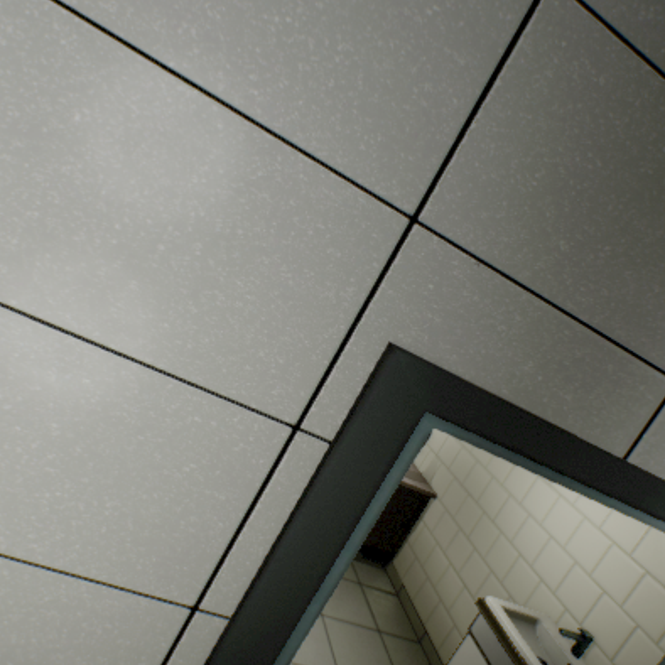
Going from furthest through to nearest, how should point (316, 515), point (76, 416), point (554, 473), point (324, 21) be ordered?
point (554, 473) → point (316, 515) → point (76, 416) → point (324, 21)

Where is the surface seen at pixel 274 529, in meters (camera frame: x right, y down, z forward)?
(-0.13, 0.44, 1.19)

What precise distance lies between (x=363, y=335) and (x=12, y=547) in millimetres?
829

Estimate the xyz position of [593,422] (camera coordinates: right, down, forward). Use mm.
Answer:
(629, 221, 1318)

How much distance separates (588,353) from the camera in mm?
1257

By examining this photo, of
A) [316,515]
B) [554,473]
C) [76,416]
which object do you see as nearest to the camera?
[76,416]

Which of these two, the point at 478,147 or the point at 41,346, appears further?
the point at 478,147

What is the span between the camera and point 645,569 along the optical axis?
293 centimetres

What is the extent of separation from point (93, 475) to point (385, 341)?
0.65 meters

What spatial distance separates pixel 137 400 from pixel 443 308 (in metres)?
0.65

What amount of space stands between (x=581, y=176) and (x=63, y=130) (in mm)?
983

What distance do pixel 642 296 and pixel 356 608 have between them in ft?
11.9

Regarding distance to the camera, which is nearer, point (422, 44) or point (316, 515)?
point (422, 44)

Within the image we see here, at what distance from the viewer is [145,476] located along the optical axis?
108cm

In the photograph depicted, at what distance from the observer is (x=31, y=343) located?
0.96m

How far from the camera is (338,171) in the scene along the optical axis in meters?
1.01

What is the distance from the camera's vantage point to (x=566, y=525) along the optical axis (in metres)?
3.48

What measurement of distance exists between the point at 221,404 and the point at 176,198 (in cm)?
41

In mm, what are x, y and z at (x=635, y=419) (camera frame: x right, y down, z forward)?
(745, 217, 1346)

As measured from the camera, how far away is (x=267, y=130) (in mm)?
962

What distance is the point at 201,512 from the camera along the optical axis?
114 centimetres

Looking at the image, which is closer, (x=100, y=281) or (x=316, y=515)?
(x=100, y=281)

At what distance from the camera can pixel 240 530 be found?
1.17 metres
